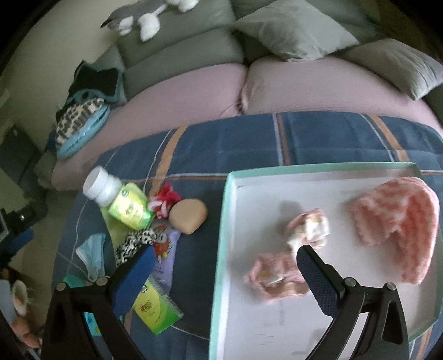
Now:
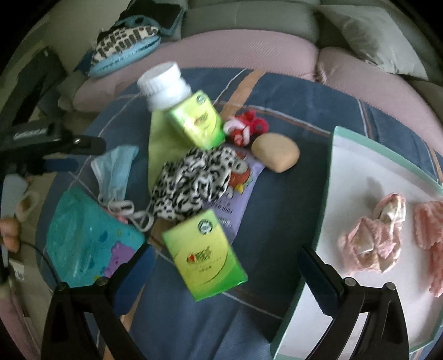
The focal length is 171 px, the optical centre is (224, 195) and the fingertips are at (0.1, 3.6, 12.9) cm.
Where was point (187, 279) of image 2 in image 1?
[145, 321]
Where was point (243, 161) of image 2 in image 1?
[164, 233]
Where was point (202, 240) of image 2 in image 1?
[144, 296]
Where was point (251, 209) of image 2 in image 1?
[177, 266]
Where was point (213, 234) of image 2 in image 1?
[148, 292]
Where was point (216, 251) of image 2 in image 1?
[154, 302]
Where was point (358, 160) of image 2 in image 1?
[266, 189]
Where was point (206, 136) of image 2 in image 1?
[137, 219]
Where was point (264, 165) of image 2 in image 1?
[179, 231]
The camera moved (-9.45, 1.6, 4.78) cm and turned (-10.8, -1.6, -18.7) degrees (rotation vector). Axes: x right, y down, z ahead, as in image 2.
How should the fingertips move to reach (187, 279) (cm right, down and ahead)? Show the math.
In image 1: (145, 321)
Lens distortion: too large to triangulate
Estimated depth ≈ 11.6 cm
Right of the camera ≈ -2.8 cm
Down from the camera ≈ 6.4 cm
From the fingertips = (right, down, depth) − fingertips = (-2.8, 6.4, 11.6) − (0.1, 3.6, 12.9) = (-2.9, 2.8, -1.3) cm
Between the fingers? no
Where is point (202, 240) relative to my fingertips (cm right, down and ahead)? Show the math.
In image 1: (144, 296)
Lens distortion: too large to triangulate
Estimated depth ≈ 11.9 cm
Right of the camera = (x − centre x) × depth ÷ focal length = (202 − 224) × 11.9 ÷ 171 = -1.5 cm
Down from the camera = (y − centre y) × depth ÷ focal length = (240 − 195) × 11.9 ÷ 171 = 3.1 cm
From the fingertips = (right, down, depth) − fingertips = (-1.5, 3.1, 11.9) − (0.1, 3.6, 12.9) = (-1.6, -0.5, -1.0) cm
Between the fingers? yes
